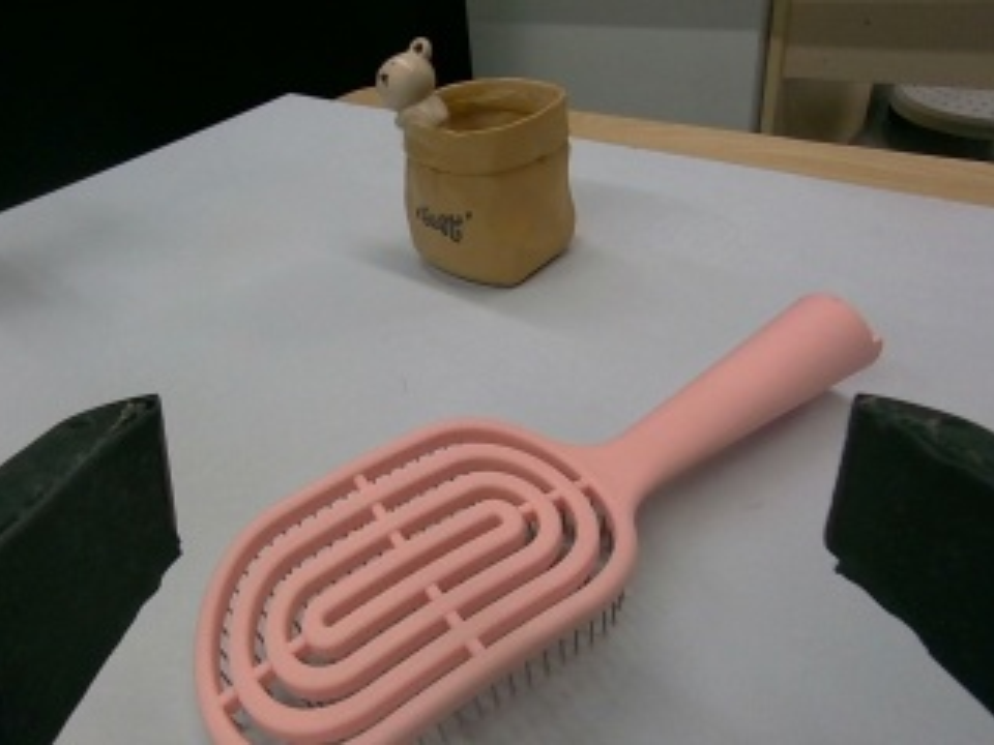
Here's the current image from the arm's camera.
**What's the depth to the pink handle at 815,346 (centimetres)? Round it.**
21 centimetres

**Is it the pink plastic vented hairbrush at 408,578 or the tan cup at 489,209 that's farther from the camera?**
the tan cup

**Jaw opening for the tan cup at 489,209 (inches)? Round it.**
3 inches

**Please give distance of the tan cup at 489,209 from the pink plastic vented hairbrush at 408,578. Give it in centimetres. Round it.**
19 centimetres

